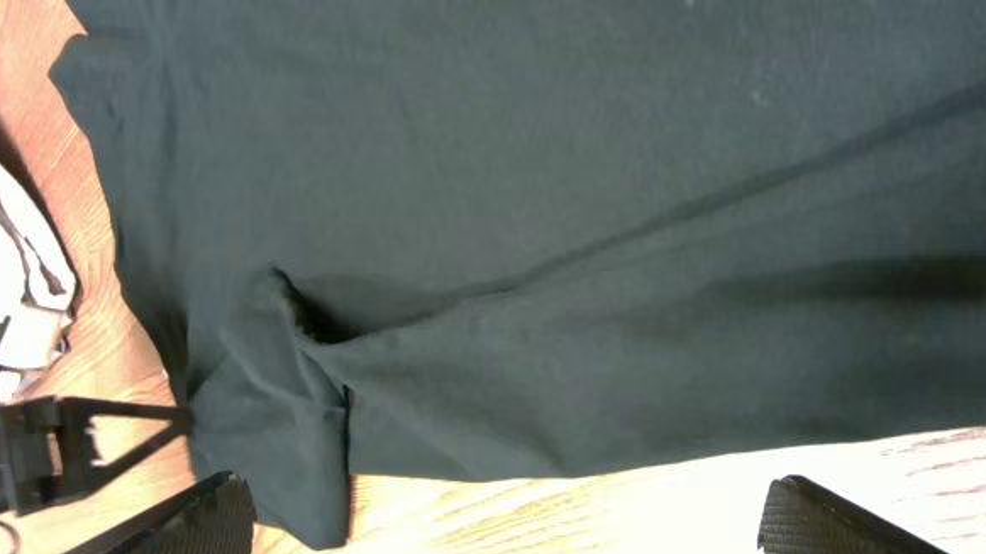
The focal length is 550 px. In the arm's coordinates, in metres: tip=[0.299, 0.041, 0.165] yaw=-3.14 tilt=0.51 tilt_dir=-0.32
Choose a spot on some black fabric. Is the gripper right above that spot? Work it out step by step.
Black fabric: pixel (539, 238)
Going straight down, the gripper lands at: (693, 288)
Offset right in the image: about -0.076 m
Offset up in the image: about 0.016 m
Image right, in the arm's axes = (cos(yaw), sin(yaw)) = (cos(-3.14), sin(-3.14)) = (-1.000, -0.002)
Image up, in the arm's axes = (-sin(yaw), cos(yaw)) = (0.002, -1.000)
Move = offset right * image right + offset up * image up = -0.076 * (-1.000, -0.002) + 0.016 * (0.002, -1.000) = (0.076, -0.016) m
Target = tip + move = (0.299, 0.041) + (0.076, -0.016) = (0.375, 0.025) m
Distance to move = sqrt(0.076^2 + (-0.016)^2) = 0.078 m
Lined up (within 0.02 m)? 0.078 >= 0.02, so no
